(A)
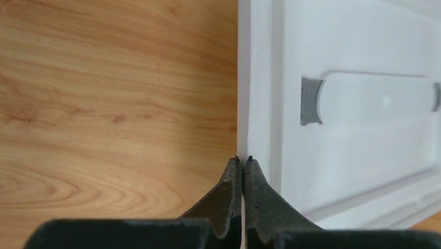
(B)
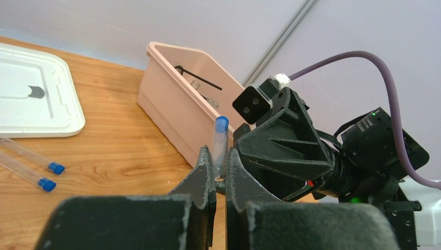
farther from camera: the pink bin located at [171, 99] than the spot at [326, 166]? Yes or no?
yes
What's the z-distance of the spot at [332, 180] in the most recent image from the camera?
242 mm
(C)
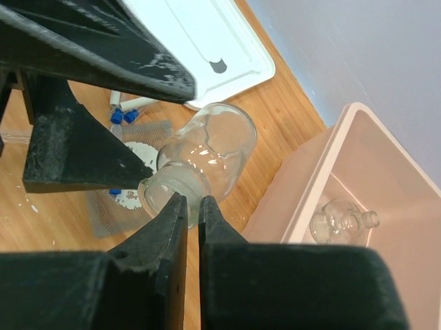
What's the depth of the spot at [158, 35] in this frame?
426 mm
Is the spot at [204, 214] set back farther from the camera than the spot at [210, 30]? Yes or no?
no
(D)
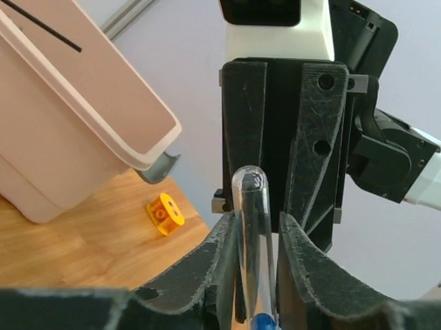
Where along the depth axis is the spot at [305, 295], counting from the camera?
71 mm
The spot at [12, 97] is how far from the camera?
355 mm
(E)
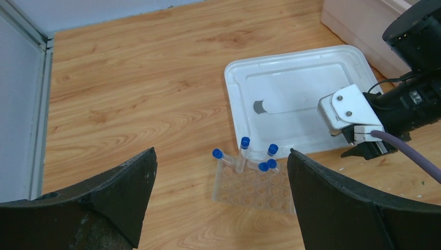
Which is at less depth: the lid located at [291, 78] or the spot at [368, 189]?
the spot at [368, 189]
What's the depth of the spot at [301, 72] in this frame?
474 mm
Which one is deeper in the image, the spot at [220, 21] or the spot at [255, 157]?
the spot at [220, 21]
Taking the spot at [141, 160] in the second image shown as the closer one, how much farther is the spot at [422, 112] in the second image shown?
158 mm
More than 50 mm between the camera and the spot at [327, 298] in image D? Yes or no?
yes
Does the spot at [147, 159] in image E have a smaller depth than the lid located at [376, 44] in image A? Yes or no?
yes
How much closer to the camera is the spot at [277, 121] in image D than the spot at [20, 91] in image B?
170 mm
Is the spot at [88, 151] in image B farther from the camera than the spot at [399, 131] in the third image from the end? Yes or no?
no
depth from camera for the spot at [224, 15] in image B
669 mm
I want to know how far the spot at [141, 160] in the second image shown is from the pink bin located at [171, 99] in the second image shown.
130 mm
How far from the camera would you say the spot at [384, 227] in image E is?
60 mm
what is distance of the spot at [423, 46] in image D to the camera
693 mm
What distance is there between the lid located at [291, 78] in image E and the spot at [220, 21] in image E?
230 mm
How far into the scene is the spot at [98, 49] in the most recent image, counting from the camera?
525 mm
